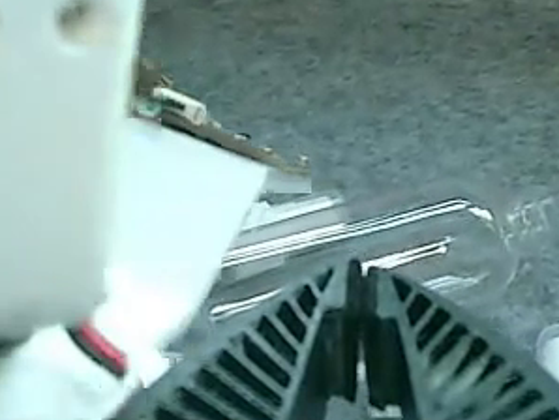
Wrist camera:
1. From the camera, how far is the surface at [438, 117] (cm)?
The surface at [438, 117] sits about 33.9 cm away.
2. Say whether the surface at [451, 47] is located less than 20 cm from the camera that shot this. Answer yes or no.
No
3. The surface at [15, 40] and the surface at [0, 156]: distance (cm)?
Around 1.2 cm, point to point.
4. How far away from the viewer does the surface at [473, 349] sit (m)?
I'd say 0.107 m.
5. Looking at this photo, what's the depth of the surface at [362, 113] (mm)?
The surface at [362, 113] sits about 347 mm away.
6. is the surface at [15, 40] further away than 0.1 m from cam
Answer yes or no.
No
